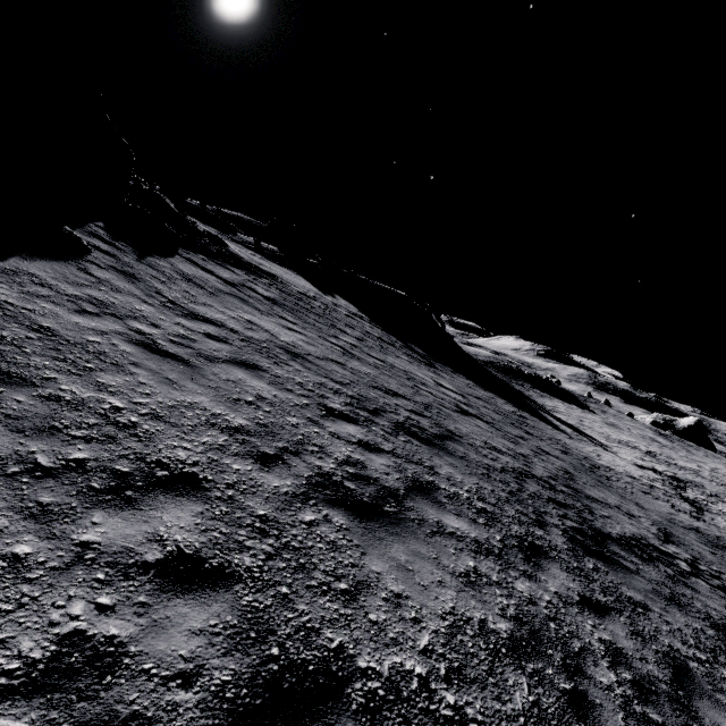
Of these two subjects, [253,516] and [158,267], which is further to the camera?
[158,267]

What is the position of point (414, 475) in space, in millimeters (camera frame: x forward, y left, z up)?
(6555, -932, -2038)

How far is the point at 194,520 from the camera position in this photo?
3336 mm

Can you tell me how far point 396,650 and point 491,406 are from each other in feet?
56.6

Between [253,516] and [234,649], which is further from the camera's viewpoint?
[253,516]

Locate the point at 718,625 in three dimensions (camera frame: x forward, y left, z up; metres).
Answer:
(7.14, -6.99, -5.16)

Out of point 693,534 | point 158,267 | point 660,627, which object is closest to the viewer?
point 660,627

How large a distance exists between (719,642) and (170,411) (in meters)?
10.00

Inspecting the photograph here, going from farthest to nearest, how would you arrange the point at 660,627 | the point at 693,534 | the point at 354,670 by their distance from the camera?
the point at 693,534
the point at 660,627
the point at 354,670

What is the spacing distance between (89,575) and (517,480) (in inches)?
363

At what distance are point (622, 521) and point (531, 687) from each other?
380 inches

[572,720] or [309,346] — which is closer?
[572,720]

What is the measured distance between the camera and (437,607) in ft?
12.6

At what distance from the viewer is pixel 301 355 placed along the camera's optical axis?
10.0 meters

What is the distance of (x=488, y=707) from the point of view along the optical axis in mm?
3068

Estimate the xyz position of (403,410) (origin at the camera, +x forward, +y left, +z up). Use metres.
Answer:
(10.10, -1.12, -1.31)

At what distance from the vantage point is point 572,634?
4.56 m

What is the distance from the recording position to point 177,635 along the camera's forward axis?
7.95ft

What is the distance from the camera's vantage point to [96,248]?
29.7 feet

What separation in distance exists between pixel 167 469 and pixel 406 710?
9.75ft

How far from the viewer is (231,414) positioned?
17.6 ft

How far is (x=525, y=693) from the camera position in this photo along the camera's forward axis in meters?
3.39

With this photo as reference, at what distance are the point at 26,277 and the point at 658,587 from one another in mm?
13253
